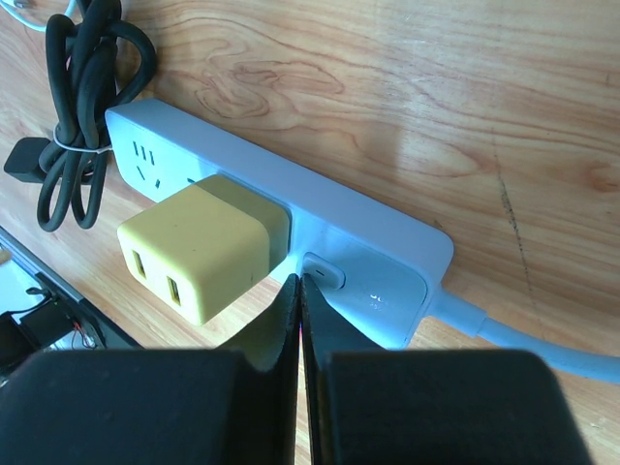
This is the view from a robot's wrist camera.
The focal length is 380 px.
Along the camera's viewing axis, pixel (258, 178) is 0.14 m out.
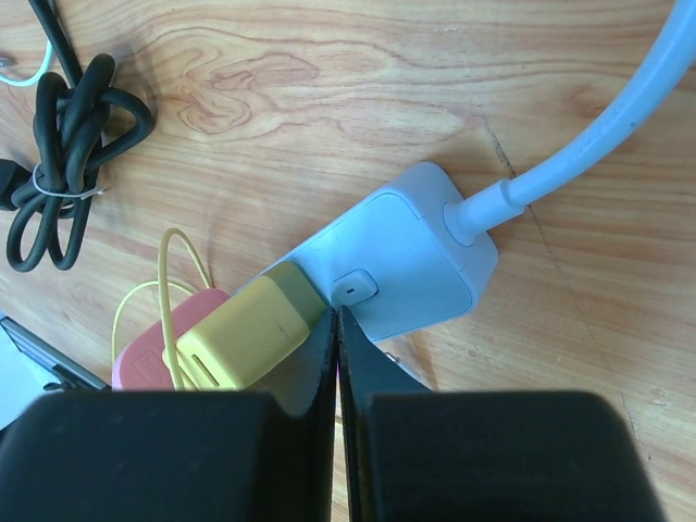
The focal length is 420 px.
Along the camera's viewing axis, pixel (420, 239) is 0.11 m out.
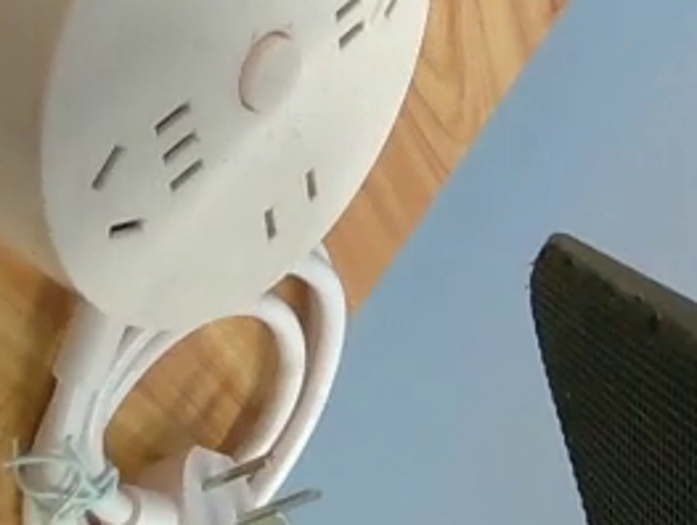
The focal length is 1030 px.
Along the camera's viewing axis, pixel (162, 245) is 0.17 m out.
